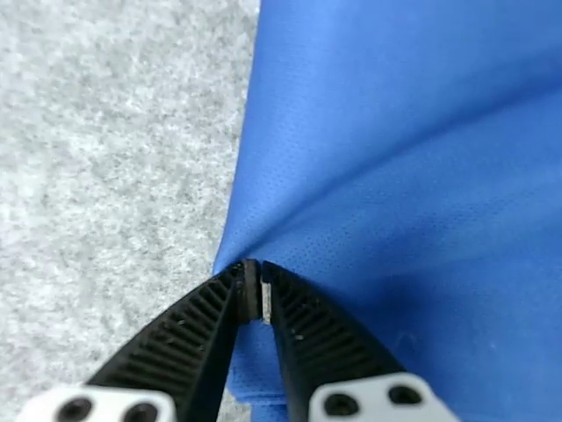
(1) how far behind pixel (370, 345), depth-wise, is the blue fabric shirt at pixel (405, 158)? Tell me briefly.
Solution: About 2.4cm.
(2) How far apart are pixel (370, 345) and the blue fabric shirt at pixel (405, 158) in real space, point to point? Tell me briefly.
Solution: It's about 5.2cm.
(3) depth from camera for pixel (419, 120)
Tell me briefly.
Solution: It's 10.9cm away.
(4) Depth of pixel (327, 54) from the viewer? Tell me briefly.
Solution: The camera is 10.5cm from pixel (327, 54).
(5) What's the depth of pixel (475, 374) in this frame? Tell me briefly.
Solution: That's 12.2cm.
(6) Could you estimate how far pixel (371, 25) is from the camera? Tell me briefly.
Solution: Estimated at 10.4cm.
